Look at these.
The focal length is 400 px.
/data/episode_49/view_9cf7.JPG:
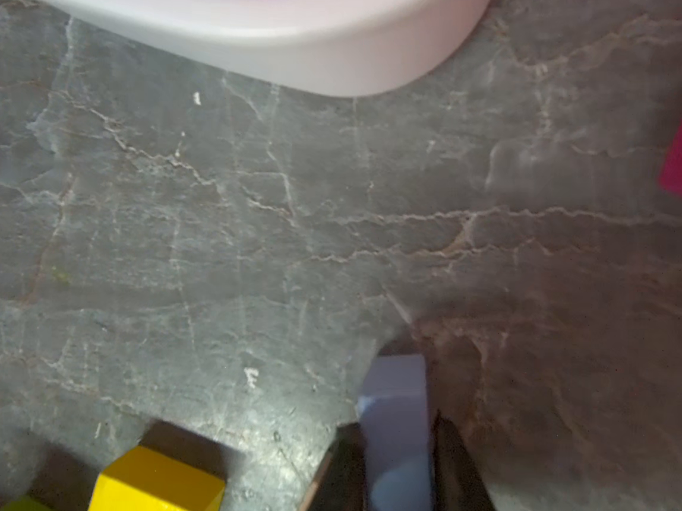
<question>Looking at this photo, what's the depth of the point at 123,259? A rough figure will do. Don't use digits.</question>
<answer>Thirteen centimetres</answer>
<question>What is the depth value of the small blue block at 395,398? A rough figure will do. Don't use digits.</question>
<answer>Nine centimetres</answer>
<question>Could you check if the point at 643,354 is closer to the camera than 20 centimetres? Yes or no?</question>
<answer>Yes</answer>
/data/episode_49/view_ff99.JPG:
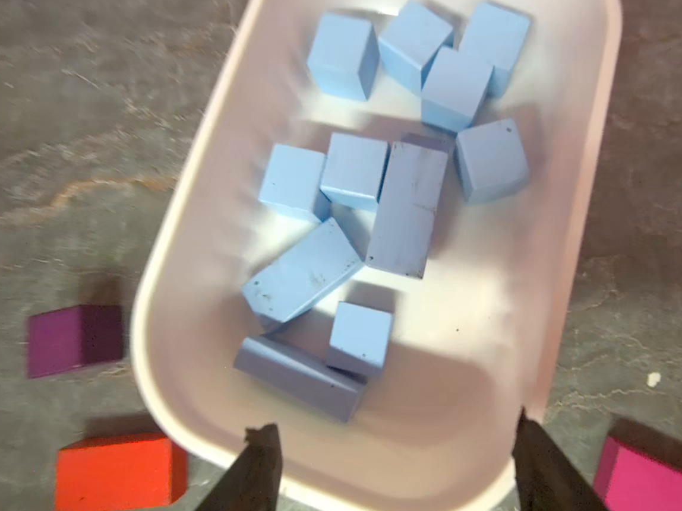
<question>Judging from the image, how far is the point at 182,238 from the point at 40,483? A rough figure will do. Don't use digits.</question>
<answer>Seventeen centimetres</answer>
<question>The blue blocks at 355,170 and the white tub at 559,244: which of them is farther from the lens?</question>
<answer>The blue blocks</answer>
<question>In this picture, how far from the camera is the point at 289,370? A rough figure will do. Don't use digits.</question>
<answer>Twenty centimetres</answer>
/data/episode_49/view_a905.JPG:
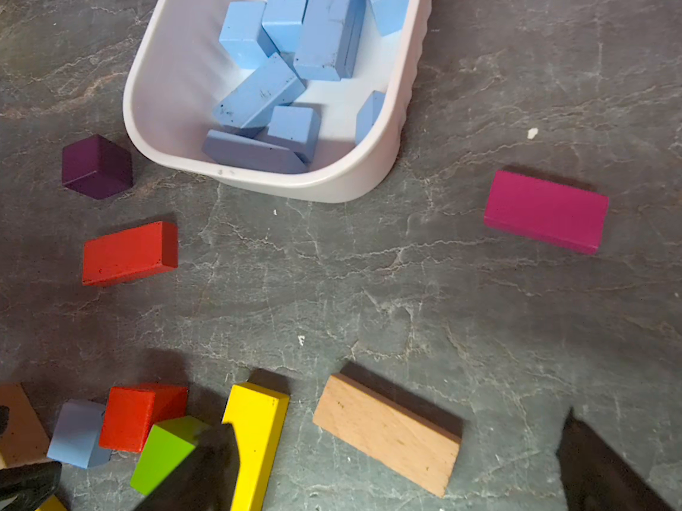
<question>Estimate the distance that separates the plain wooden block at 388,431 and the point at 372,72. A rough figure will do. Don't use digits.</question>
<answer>Twenty-one centimetres</answer>
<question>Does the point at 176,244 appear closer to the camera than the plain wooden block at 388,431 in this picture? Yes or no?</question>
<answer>No</answer>
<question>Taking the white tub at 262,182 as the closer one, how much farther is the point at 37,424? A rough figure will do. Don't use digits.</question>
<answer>Nine centimetres</answer>
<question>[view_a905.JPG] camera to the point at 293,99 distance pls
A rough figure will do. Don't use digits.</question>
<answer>Twenty-eight centimetres</answer>
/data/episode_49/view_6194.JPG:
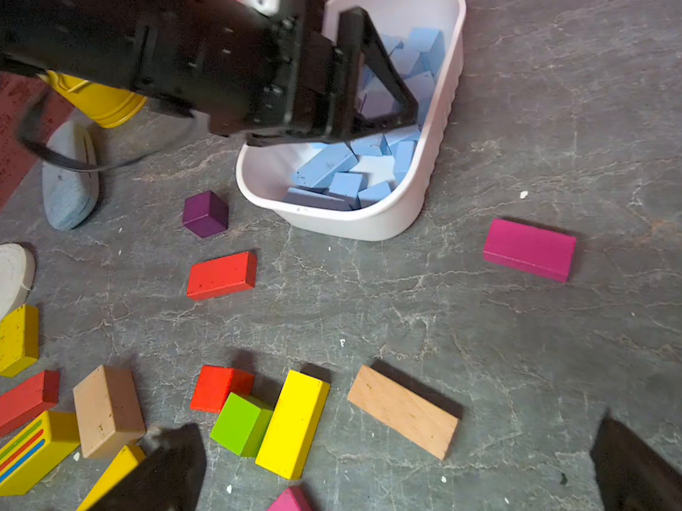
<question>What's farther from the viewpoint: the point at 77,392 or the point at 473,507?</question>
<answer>The point at 77,392</answer>
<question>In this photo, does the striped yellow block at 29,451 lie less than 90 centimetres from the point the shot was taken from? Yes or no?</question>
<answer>Yes</answer>
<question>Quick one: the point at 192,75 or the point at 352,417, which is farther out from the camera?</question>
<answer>The point at 352,417</answer>
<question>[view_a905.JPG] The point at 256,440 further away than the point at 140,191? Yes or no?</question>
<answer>No</answer>
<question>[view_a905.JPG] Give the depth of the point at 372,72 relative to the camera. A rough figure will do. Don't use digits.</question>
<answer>Twenty-seven centimetres</answer>
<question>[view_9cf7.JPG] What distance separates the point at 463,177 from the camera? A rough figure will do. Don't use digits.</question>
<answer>Eleven centimetres</answer>
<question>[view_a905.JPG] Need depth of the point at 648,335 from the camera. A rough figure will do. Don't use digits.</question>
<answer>Nineteen centimetres</answer>
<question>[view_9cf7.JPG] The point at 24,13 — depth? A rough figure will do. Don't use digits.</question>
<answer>Fourteen centimetres</answer>
